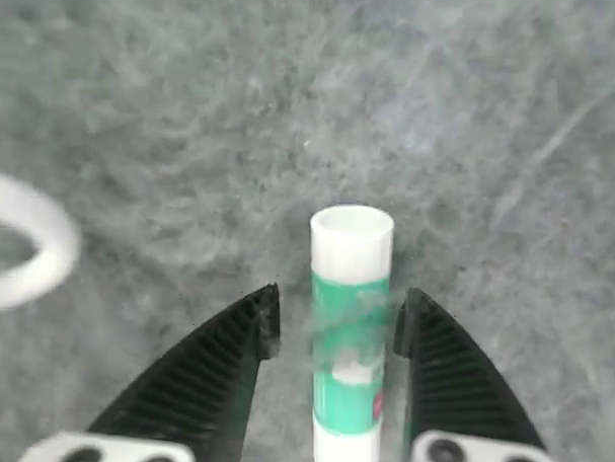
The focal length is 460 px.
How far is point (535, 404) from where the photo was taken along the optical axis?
0.14 m

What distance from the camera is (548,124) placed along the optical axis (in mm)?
113

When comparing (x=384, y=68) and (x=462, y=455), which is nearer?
(x=462, y=455)

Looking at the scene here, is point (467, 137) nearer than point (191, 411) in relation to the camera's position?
No

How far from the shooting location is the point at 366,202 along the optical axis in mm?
121

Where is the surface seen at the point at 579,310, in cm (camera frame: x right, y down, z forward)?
(7.7, 2.3, 12.9)

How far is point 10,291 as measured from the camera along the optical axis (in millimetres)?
133

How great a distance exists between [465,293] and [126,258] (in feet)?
0.32

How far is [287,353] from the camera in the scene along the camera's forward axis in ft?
0.43

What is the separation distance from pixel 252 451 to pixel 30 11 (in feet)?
0.46

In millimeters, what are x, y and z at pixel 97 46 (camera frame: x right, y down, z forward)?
(-50, -45, 111)

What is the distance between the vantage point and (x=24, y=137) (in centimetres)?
11.9

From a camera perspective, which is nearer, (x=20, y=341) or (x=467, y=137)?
(x=467, y=137)

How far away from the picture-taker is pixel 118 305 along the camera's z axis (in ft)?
0.44

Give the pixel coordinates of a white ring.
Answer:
(34, 248)

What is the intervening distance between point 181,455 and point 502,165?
3.82 inches

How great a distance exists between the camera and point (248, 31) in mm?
109

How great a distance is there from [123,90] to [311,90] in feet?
0.15
